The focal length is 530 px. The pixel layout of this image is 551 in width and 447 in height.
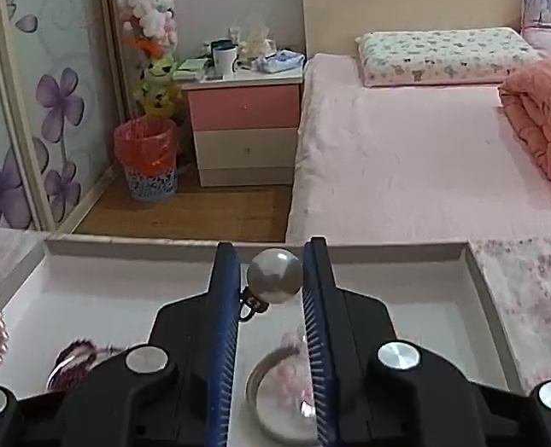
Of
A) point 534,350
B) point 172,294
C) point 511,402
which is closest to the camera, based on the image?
point 511,402

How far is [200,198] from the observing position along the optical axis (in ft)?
6.901

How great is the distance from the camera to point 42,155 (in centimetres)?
171.7

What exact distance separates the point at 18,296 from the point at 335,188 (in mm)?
893

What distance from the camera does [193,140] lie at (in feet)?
7.220

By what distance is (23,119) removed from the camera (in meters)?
1.571

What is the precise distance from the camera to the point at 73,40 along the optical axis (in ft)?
6.209

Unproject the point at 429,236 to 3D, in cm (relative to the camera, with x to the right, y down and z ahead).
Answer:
(29.1, 3.1, 97.9)

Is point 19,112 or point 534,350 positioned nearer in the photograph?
point 534,350

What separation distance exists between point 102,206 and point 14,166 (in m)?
0.551

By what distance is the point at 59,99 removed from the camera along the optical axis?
181.4 centimetres

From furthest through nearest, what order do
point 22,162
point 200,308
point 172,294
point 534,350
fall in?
point 22,162, point 172,294, point 534,350, point 200,308

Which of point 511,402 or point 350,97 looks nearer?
point 511,402

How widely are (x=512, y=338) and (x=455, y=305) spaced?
0.048 m

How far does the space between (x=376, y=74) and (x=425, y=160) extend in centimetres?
58.6

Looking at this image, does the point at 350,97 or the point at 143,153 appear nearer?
the point at 350,97

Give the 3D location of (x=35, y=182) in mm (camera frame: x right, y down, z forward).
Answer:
(-817, -117, 1668)

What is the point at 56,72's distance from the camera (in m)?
1.776

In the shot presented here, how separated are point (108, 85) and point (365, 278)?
6.991 ft

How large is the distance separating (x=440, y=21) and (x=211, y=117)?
1.029 metres

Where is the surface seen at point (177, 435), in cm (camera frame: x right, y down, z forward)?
(-1.3, 3.0, 6.9)

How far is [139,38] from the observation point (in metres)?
2.051

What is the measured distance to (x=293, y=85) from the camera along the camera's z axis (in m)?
1.915
